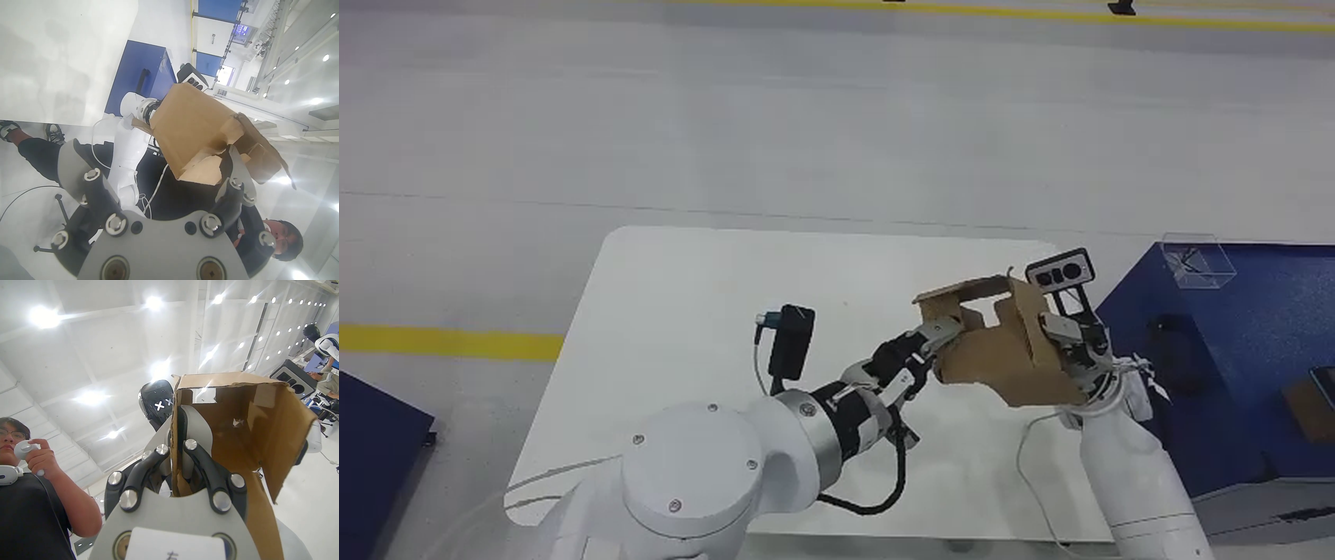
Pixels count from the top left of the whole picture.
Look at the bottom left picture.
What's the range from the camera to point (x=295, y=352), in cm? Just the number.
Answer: 589.7
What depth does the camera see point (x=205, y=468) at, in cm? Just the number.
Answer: 6.9
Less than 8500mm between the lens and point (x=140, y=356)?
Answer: Yes
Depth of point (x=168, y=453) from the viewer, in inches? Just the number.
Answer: 3.3
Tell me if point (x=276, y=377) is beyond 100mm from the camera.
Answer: Yes
